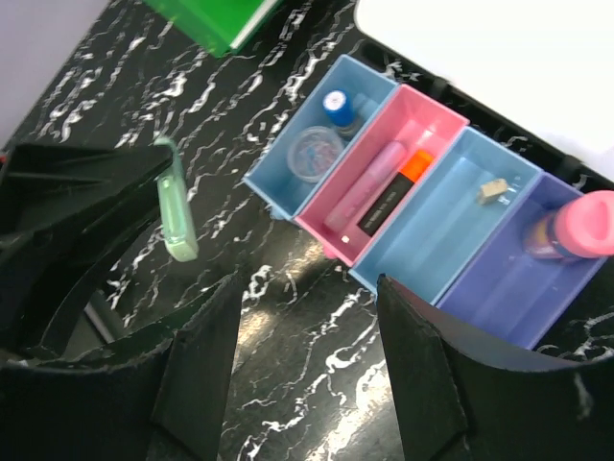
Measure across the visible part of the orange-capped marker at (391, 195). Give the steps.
Physical size ≈ 10.5 cm
Endpoints: (363, 231), (426, 152)
Size in the image = √((426 - 363)² + (231 - 152)²) = 101 px
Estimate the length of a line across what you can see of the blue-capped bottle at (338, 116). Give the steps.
Physical size ≈ 2.6 cm
Endpoints: (331, 120), (353, 109)
Size in the image = √((353 - 331)² + (120 - 109)²) = 25 px
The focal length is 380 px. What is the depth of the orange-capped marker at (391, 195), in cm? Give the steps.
Distance from the camera = focal length × physical size / size in the image = 380 × 10.5 / 101 = 39.5 cm
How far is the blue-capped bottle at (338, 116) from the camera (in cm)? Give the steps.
Distance from the camera = focal length × physical size / size in the image = 380 × 2.6 / 25 = 39.5 cm
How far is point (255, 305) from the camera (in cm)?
44.9
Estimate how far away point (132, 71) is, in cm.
58.0
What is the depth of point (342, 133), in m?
0.423
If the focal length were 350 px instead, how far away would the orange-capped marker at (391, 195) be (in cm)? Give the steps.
Distance from the camera = focal length × physical size / size in the image = 350 × 10.5 / 101 = 36.4 cm
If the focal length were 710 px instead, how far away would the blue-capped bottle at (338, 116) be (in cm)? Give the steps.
Distance from the camera = focal length × physical size / size in the image = 710 × 2.6 / 25 = 73.8 cm
